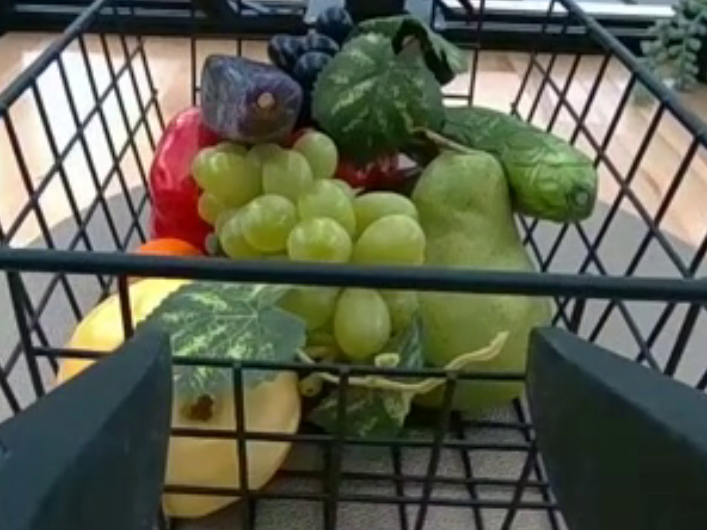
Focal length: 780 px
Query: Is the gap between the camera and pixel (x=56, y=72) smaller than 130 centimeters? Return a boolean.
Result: true
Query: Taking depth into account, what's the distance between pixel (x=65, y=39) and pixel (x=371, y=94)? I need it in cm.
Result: 12.2 centimeters
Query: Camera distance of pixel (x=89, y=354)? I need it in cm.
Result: 20.4 centimeters
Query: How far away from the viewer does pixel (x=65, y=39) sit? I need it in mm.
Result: 291 millimeters
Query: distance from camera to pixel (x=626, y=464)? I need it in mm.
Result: 87 millimeters
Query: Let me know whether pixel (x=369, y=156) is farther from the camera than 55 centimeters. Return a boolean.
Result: false
